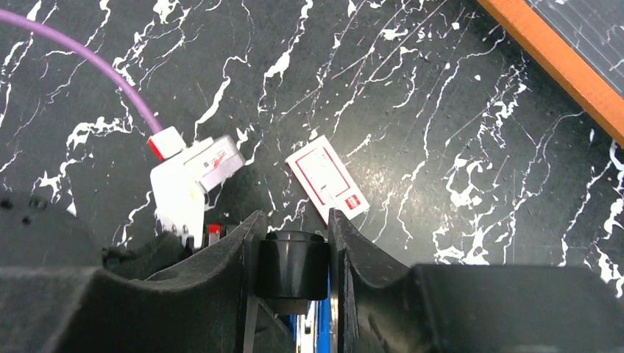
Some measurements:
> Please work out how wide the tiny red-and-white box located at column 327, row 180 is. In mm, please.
approximately 36 mm
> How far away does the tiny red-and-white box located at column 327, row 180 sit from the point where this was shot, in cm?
approximately 25.6 cm
